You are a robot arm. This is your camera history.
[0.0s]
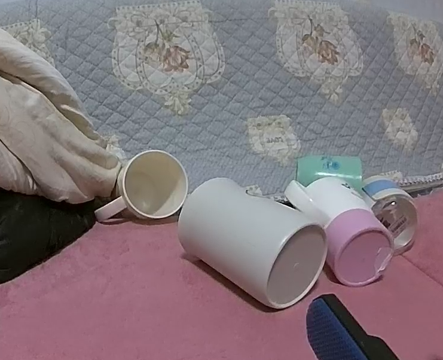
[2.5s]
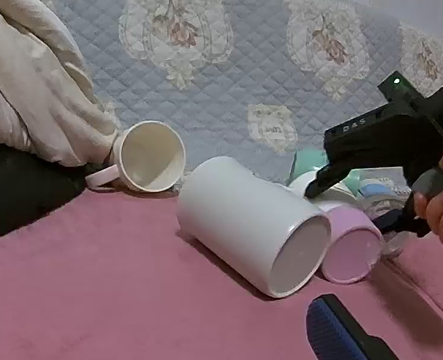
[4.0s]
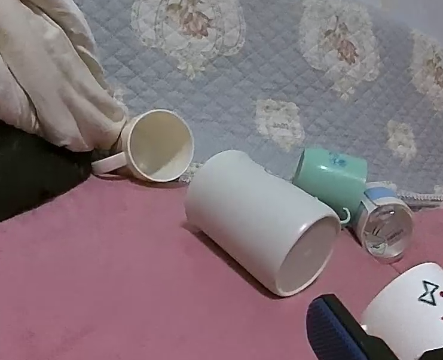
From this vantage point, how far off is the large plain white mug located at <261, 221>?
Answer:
263 mm
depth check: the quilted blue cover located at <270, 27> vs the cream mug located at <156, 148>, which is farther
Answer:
the quilted blue cover
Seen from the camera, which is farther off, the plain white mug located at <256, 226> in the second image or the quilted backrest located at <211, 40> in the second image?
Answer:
the quilted backrest
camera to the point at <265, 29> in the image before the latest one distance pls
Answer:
616 mm
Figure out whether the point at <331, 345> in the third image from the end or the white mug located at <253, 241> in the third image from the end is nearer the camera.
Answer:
the point at <331, 345> in the third image from the end
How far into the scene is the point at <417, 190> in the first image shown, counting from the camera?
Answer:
644 mm
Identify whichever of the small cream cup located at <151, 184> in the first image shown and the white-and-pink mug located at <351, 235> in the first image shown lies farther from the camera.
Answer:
the small cream cup
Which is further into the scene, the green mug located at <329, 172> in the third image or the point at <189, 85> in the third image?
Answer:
the point at <189, 85> in the third image
